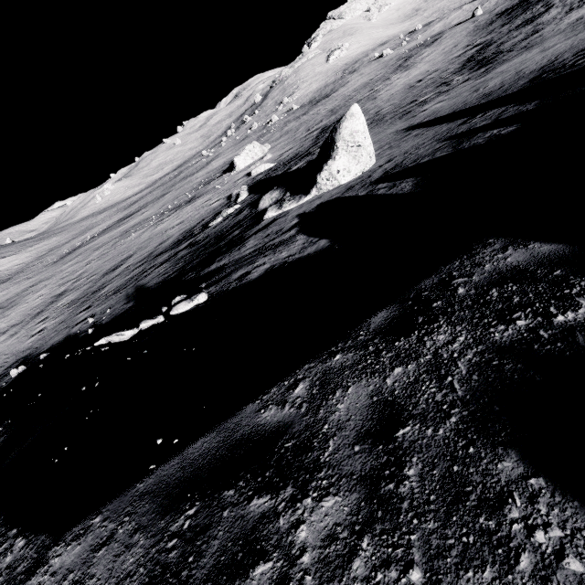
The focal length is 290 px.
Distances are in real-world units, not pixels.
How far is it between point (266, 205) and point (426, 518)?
18.6m

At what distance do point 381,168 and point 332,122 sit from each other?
29539 millimetres

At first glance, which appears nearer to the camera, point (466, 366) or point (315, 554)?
point (315, 554)

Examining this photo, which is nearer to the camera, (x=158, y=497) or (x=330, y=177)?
(x=158, y=497)

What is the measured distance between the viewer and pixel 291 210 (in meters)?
14.9

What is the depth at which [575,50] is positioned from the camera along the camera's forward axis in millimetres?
14180

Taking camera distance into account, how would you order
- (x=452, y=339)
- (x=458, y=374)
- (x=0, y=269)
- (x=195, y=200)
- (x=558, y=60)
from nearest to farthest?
1. (x=458, y=374)
2. (x=452, y=339)
3. (x=558, y=60)
4. (x=195, y=200)
5. (x=0, y=269)

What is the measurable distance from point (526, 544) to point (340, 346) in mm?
2231

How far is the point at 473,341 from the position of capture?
114 inches

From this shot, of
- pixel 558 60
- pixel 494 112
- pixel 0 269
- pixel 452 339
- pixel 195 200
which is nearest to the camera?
pixel 452 339

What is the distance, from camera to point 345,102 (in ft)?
147

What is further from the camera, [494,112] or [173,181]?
[173,181]

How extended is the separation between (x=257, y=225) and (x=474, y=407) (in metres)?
14.9

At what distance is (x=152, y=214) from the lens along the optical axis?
148 feet

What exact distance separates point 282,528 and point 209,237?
2013 cm

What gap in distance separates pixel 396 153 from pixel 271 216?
22.7 ft

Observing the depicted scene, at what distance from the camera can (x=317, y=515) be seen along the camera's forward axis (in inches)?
79.6

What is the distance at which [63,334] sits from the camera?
18.7 m

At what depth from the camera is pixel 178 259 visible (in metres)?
19.7

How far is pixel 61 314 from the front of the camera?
24.1 m

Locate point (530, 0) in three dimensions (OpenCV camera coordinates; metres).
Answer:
(29.74, -36.47, 36.53)

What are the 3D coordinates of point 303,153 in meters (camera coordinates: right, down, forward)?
(1.09, -14.41, 30.23)

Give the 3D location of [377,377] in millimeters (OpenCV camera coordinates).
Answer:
(853, 853, 2920)
